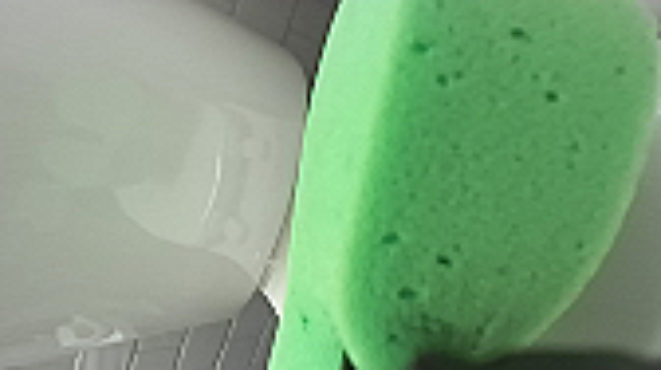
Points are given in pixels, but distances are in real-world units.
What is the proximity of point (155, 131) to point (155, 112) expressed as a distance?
1.6cm

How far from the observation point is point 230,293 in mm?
377

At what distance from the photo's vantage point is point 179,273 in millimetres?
336

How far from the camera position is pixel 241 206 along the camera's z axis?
13.15 inches

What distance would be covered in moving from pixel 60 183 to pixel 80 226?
3.9 cm

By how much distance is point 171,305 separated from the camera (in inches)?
14.03

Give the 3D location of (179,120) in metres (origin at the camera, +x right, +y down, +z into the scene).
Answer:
(-0.119, -0.057, 0.287)

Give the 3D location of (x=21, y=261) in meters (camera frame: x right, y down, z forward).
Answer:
(-0.229, 0.056, 0.260)

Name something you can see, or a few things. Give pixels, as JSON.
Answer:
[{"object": "sponge", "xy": [474, 179]}]

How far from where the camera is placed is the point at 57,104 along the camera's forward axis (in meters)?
0.24

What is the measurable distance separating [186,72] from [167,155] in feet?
0.23

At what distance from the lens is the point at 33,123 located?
235 millimetres

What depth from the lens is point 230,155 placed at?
31.5 centimetres

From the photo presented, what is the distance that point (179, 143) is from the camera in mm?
292

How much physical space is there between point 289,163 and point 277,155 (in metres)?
0.01
